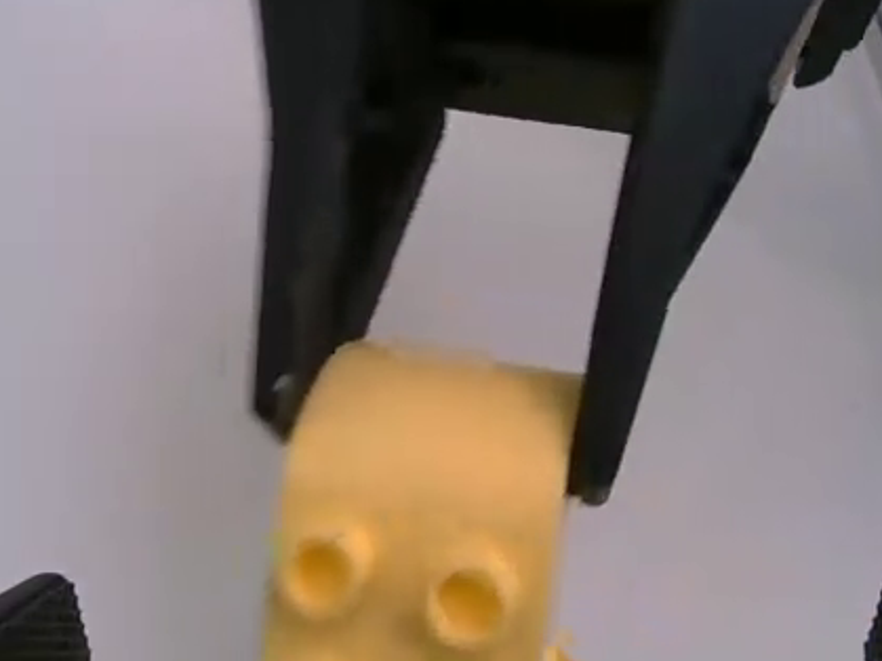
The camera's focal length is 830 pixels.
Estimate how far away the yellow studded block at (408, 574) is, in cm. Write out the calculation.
Actual size ≈ 2.9 cm
Endpoints: (275, 556), (552, 595)
Size in pixels = √((552 - 275)² + (595 - 556)²) = 280 px
Distance from the camera = focal length · actual size / size in pixels = 830 · 2.9 / 280 = 8.6 cm
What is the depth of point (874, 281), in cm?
42.1
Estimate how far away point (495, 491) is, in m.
0.085
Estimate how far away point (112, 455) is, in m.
0.244
